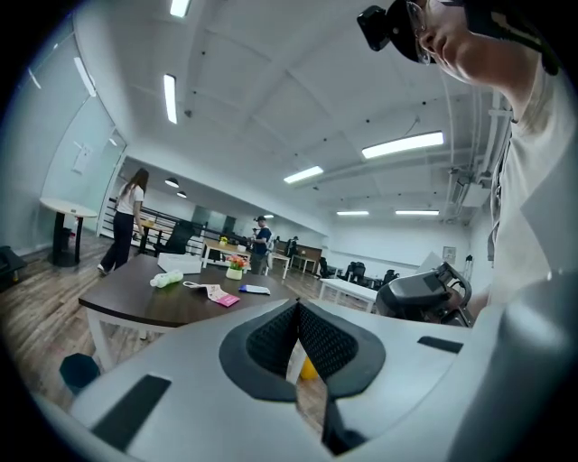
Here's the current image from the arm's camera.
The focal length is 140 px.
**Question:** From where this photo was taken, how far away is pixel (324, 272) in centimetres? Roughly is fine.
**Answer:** 591 cm

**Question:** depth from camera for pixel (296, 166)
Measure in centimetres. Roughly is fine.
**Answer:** 428 cm

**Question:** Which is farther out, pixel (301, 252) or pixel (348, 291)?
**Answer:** pixel (301, 252)

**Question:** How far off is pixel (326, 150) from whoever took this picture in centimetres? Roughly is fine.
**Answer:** 326 cm

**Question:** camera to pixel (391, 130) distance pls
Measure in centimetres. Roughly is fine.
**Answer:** 201 cm

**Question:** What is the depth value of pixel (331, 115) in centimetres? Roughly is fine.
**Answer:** 224 cm

